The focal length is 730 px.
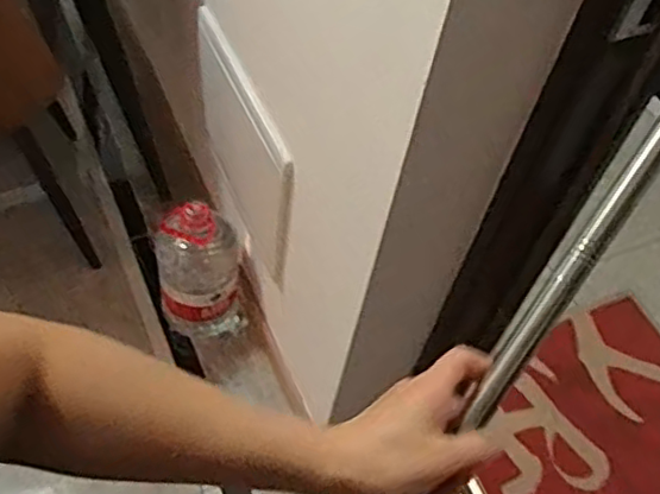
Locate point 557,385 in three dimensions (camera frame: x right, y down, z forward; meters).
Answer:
(0.512, 0.312, 1.653)

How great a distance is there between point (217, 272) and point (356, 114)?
1.345 ft

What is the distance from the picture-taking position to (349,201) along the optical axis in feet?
4.753

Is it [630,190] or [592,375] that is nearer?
[630,190]

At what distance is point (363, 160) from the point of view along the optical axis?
1420mm

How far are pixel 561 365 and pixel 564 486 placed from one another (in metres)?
0.297

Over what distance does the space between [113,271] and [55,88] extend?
15.37 inches

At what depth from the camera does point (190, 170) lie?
6.327ft

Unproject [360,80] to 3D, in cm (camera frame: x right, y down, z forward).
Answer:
(5.9, -32.2, 140.4)

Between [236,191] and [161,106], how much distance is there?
684 mm

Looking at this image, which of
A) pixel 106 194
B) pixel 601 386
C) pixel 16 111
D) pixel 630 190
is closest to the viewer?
pixel 630 190

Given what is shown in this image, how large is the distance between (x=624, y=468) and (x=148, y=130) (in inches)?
56.84

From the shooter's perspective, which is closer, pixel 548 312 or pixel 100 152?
pixel 548 312

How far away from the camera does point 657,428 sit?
1.565 metres

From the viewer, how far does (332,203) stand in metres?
1.461

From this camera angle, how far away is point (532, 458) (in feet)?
4.798

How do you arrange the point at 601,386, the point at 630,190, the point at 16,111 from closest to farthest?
the point at 630,190
the point at 16,111
the point at 601,386

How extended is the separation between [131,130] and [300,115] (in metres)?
0.755

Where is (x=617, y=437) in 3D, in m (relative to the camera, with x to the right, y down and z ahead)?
(0.620, 0.412, 1.585)

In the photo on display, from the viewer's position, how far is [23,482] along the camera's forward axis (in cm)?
129.0

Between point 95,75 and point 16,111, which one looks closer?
point 16,111

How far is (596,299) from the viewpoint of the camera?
1705 mm

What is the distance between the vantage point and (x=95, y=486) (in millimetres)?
1307
